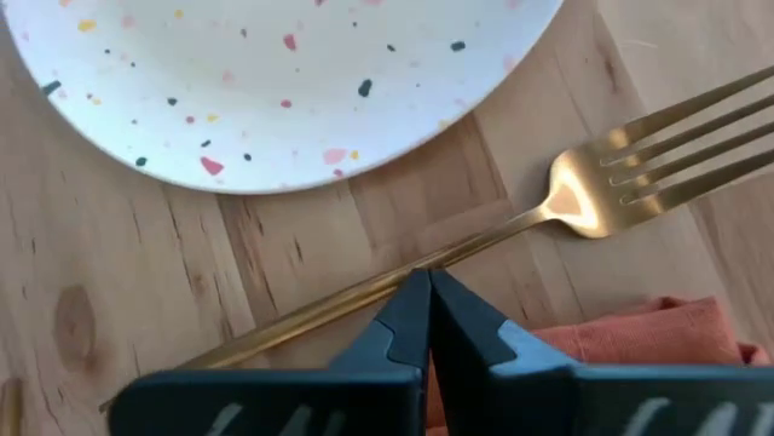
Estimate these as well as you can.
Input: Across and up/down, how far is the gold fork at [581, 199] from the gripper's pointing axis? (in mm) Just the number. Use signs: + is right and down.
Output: [43, -21]
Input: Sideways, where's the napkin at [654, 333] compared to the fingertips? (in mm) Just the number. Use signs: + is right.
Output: 55
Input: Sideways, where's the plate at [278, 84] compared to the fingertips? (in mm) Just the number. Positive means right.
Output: -48
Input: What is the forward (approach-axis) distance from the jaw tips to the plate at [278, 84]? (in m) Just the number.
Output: 0.040
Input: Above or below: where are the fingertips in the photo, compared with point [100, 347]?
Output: above
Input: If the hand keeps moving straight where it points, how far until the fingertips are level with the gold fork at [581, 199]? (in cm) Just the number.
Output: 1.2
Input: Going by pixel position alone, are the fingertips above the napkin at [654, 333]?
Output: yes
